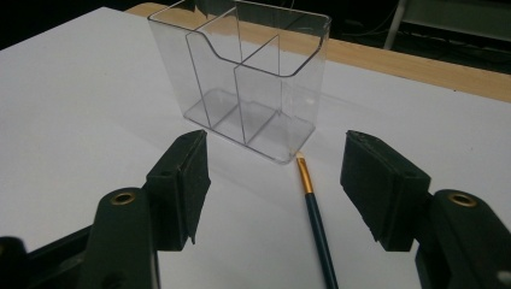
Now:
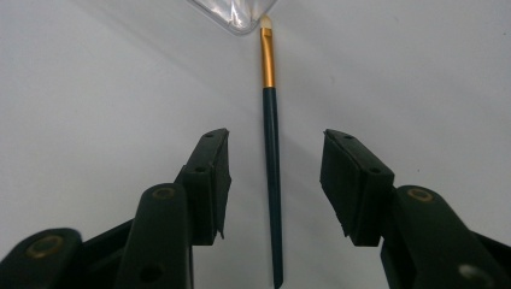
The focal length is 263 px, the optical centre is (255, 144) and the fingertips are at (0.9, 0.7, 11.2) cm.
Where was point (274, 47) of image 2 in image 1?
[308, 168]
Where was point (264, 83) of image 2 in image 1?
[305, 191]
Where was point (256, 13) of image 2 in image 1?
[292, 151]
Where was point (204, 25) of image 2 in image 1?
[257, 162]
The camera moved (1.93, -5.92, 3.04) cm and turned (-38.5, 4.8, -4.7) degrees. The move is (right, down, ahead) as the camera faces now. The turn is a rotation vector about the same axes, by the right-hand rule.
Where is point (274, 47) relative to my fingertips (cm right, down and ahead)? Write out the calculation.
Same point in image 1: (308, 168)
Lens distortion: small
Corrected for the turn = (308, 168) rotated by (38.5, -4.8, 4.7) degrees = (298, -23)
Parallax in y = -23 - 47 = -70 px
Pixels from centre = -23 - 144 = -167 px
Depth = (focal length * move down - pixels from centre * move ahead) / parallax = (263 * (-5.92) - (-167) * 3.04) / (-70) = (-1556.96 - (-507.68)) / (-70) = -1049.28 / (-70) = 15.0 cm
Right of the camera = (x - centre x) * depth / focal length = (274 - 255) * 15.0 / 263 = 1.1 cm
Down from the camera = (y - centre y) * depth / focal length = (47 - 144) * 15.0 / 263 = -5.5 cm
From the fingertips = (right, down, depth) - fingertips = (1.1, -5.5, 15.0) - (0.9, 0.7, 11.2) = (0.2, -6.2, 3.8) cm
Would closing now pinch that exact spot? no
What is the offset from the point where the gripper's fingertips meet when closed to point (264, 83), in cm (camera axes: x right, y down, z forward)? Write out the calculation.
Same point in image 1: (305, 191)
Lens distortion: small
Corrected for the turn = (305, 191) rotated by (38.5, -4.8, 4.7) degrees = (290, 6)
Parallax in y = 6 - 83 = -77 px
Pixels from centre = 6 - 144 = -138 px
Depth = (focal length * move down - pixels from centre * move ahead) / parallax = (263 * (-5.92) - (-138) * 3.04) / (-77) = (-1556.96 - (-419.52)) / (-77) = -1137.44 / (-77) = 14.8 cm
Right of the camera = (x - centre x) * depth / focal length = (264 - 255) * 14.8 / 263 = 0.5 cm
Down from the camera = (y - centre y) * depth / focal length = (83 - 144) * 14.8 / 263 = -3.4 cm
From the fingertips = (right, down, depth) - fingertips = (0.5, -3.4, 14.8) - (0.9, 0.7, 11.2) = (-0.4, -4.1, 3.6) cm
Would closing now pinch that exact spot? no
